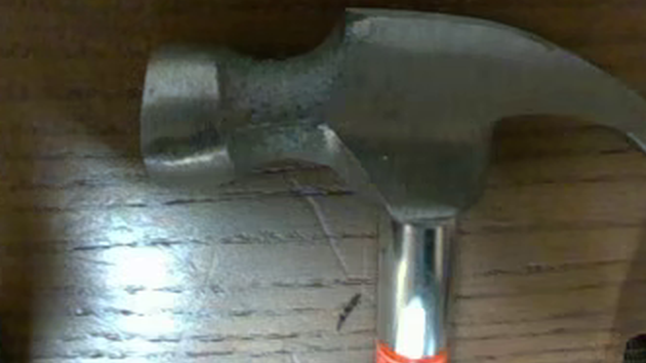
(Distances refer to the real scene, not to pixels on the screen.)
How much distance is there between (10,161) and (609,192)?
8.1cm

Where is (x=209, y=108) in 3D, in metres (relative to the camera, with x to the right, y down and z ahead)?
(-0.012, -0.008, 0.065)

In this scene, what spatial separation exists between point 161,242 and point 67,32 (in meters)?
0.031

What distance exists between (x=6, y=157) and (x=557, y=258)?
78 mm

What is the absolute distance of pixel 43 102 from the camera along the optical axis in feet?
0.258

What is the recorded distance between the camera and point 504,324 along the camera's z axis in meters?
0.099

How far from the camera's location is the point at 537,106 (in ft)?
0.226

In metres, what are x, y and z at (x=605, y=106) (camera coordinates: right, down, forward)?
(0.032, -0.008, 0.071)

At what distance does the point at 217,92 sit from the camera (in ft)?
0.212

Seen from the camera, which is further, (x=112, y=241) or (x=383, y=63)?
(x=112, y=241)

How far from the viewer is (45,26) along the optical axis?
0.244ft

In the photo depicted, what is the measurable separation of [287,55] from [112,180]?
0.029 metres

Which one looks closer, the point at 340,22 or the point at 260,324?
the point at 340,22

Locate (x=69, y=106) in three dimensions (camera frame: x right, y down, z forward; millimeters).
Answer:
(-32, -10, 79)

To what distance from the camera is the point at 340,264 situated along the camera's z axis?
0.092 m

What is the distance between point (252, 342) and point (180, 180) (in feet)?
0.127

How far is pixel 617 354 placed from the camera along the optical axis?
10.3 cm

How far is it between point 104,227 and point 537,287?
0.209 feet

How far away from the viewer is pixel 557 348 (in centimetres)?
10.1

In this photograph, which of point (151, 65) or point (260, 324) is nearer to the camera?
point (151, 65)

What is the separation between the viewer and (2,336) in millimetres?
95
